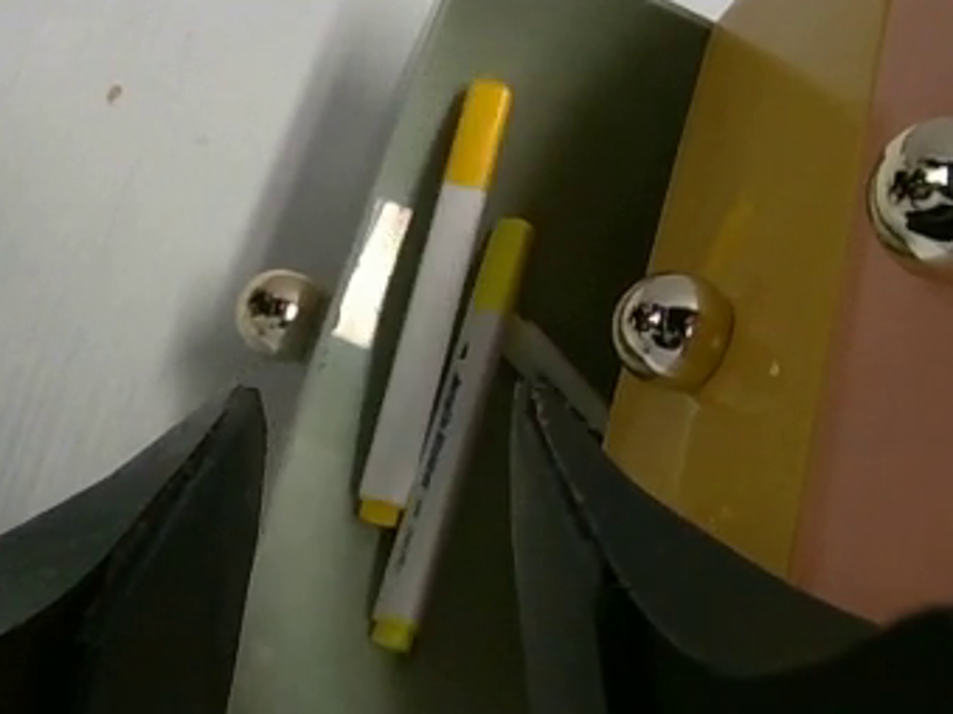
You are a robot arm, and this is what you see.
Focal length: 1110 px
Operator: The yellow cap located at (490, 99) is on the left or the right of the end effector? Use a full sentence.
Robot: In this image, the yellow cap located at (490, 99) sits on the gripper's right.
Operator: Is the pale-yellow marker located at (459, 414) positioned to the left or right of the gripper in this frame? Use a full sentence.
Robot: Compared with the jaws, the pale-yellow marker located at (459, 414) is off to the right.
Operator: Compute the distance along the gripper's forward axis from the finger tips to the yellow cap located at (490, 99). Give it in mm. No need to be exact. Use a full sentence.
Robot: In the pointing direction, the distance still to close between the jaws and the yellow cap located at (490, 99) is 128 millimetres.
